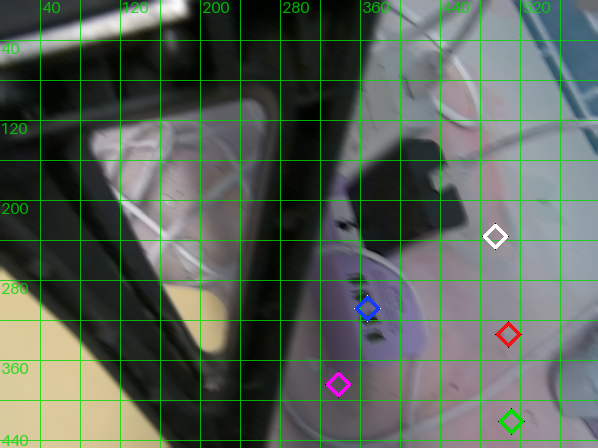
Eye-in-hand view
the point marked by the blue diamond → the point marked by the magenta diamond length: 5 cm
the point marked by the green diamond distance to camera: 34 cm
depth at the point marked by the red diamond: 37 cm
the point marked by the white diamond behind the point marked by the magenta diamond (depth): 13 cm
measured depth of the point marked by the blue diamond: 27 cm
